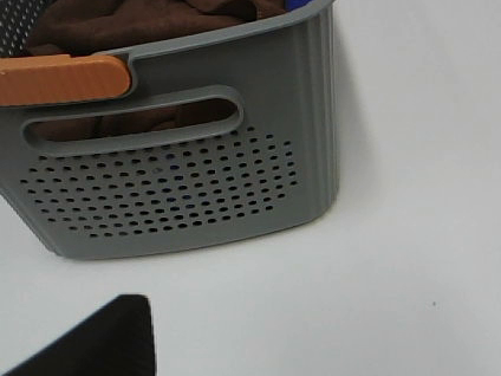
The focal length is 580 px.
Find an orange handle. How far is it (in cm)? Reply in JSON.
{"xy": [52, 79], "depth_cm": 29.0}
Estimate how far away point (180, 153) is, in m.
0.36
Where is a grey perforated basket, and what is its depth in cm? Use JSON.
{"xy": [249, 174], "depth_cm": 38.8}
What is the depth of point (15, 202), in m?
0.38
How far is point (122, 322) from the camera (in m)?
0.10
